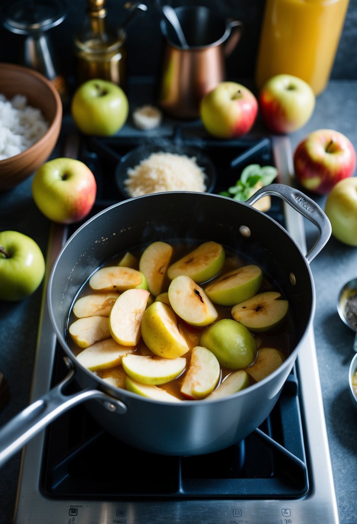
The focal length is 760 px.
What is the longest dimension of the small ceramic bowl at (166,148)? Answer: I'd put the small ceramic bowl at (166,148) at 11.2 cm.
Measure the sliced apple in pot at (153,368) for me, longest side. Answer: Probably 5.4 cm.
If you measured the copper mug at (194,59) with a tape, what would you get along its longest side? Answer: Roughly 13.8 cm.
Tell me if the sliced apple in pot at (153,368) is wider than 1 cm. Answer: Yes.
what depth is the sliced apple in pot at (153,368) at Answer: Maybe 67.8 cm.
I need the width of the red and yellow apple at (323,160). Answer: Something like 7.7 cm.
